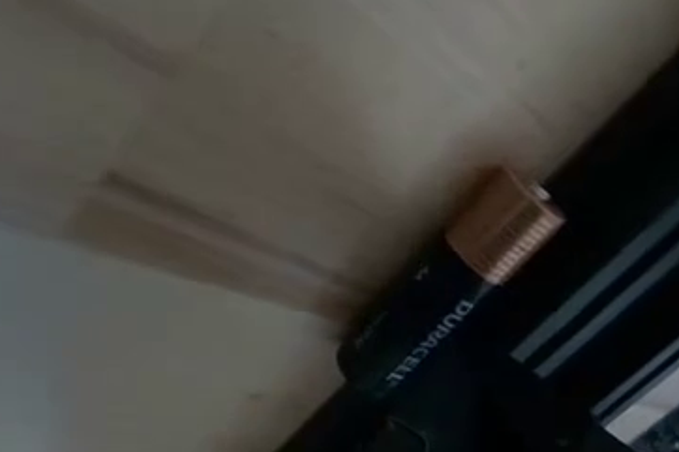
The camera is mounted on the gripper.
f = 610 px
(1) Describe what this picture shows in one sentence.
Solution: A black Duracell battery with a copper-colored top is beside a dark gripper-like part, with a pale, wood-like surface behind it.
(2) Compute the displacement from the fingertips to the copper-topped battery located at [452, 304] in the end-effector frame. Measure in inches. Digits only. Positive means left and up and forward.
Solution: (0.1, 0.4, 0.1)
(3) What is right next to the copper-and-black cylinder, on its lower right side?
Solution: A dark gripper-like part
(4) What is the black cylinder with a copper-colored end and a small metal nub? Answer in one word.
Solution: Battery
